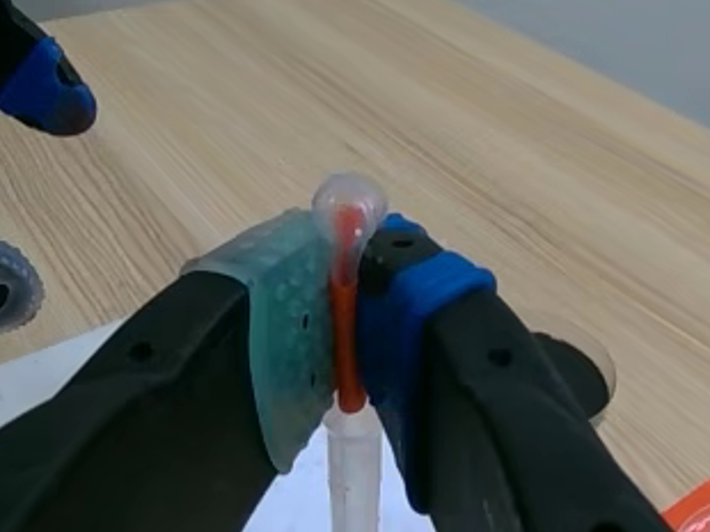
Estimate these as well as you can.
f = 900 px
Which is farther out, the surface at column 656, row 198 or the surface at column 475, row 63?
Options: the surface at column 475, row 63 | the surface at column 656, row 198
the surface at column 475, row 63

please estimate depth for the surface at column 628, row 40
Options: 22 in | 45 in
45 in

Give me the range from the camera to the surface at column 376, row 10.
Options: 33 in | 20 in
33 in

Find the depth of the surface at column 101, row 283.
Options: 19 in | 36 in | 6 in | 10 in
19 in

